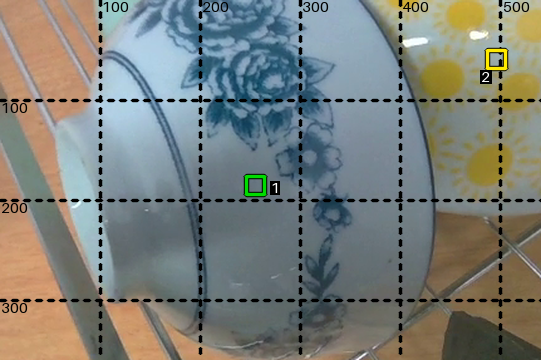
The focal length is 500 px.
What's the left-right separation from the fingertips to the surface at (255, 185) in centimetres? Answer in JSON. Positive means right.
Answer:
{"right_cm": 0.7}
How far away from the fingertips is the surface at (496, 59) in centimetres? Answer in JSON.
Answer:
{"value_cm": 7.9}
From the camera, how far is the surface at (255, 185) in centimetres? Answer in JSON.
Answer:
{"value_cm": 9.4}
